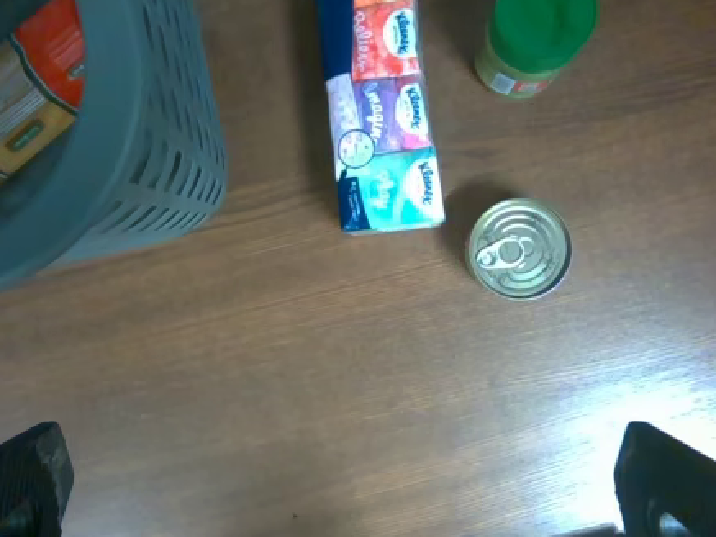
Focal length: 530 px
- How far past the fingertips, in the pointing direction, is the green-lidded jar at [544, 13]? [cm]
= 31.0
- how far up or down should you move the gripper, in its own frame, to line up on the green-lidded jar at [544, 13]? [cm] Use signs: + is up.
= 7.2
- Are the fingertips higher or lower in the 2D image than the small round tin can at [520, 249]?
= Lower
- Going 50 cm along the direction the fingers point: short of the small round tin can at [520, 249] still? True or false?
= False
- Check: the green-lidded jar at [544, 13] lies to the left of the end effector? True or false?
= False
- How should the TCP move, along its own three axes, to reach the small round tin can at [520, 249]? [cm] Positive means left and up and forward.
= -12.7, -8.9, 29.1
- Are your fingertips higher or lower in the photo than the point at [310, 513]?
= Higher
